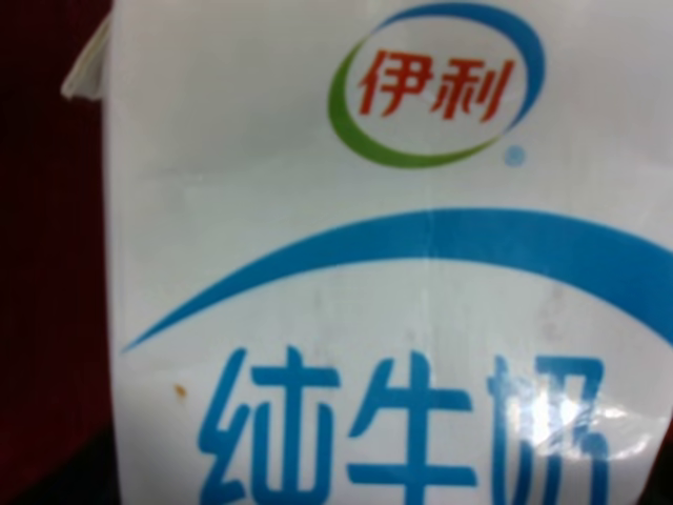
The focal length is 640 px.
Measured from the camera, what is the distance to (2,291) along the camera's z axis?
20.9cm

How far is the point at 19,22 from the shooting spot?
0.193 meters

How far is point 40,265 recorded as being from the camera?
0.208 meters

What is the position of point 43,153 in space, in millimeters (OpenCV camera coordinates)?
(-92, -31, 201)

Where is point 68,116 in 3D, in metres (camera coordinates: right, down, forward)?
(-0.083, -0.043, 0.199)

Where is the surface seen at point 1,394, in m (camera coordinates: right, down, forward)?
(-0.113, 0.047, 0.216)

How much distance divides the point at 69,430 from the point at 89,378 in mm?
21

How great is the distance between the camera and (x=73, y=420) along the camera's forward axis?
0.718 ft

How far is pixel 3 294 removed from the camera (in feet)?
0.687

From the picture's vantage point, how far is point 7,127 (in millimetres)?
199

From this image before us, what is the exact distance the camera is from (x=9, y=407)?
21.7 centimetres

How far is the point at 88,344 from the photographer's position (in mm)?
213

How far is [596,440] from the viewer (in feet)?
0.260
